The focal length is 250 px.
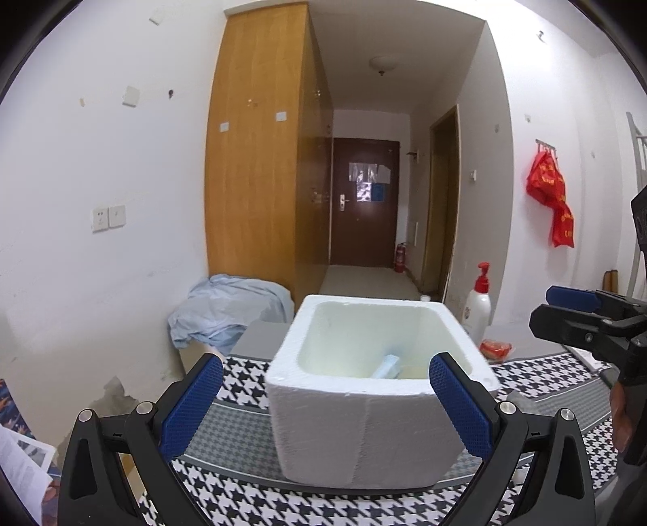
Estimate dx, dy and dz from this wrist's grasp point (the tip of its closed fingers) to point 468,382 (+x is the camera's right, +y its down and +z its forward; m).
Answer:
(0.056, 0.004, -0.051)

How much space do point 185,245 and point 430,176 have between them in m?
2.56

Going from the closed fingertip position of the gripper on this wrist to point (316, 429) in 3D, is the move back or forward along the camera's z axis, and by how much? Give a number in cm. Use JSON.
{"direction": "forward", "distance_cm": 3.5}

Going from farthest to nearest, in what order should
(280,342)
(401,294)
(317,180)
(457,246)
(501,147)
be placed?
(401,294) → (317,180) → (457,246) → (501,147) → (280,342)

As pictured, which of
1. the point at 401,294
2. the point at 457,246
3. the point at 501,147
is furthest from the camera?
the point at 401,294

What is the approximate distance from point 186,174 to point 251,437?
1345mm

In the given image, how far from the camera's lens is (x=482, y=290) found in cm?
37.2

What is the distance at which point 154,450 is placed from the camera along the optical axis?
0.147 feet

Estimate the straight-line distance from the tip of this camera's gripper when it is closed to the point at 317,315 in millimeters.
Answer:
159

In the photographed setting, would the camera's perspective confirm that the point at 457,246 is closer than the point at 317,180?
Yes

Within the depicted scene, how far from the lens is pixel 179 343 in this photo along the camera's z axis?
1.04 m

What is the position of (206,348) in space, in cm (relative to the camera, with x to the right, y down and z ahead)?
(-56.0, 31.6, 104.9)

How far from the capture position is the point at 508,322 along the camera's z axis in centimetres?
131.0

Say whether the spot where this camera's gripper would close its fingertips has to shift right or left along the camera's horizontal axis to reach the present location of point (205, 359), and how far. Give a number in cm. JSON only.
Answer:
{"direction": "left", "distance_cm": 5.3}

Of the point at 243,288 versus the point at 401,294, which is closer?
the point at 243,288

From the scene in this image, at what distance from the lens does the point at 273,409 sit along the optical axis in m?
0.17

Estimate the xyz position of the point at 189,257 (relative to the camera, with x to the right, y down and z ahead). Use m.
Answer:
(-0.778, -0.135, 1.275)

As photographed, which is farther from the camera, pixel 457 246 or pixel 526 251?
pixel 457 246

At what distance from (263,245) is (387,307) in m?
1.23

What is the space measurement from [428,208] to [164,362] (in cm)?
290.4

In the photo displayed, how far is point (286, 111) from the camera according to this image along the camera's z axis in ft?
3.81

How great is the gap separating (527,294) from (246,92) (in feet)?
7.15

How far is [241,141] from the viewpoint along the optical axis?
1232 mm

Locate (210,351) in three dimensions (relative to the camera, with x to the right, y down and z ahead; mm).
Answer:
(-540, 328, 1050)

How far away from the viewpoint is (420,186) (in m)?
2.92

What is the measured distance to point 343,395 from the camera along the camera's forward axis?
0.497 ft

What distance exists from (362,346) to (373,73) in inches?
116.12
